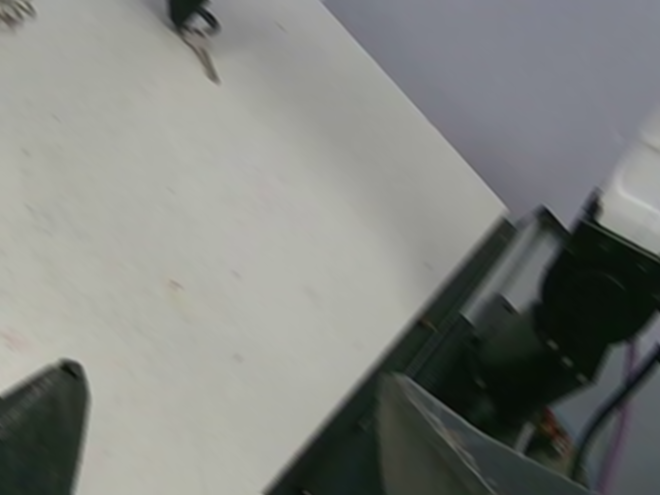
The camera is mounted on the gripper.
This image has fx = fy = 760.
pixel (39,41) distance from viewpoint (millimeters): 434
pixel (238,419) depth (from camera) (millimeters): 362
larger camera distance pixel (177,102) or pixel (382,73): pixel (382,73)
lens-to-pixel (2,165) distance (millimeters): 359
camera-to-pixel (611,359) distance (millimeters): 693
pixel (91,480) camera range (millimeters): 291
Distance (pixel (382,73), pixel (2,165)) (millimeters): 449
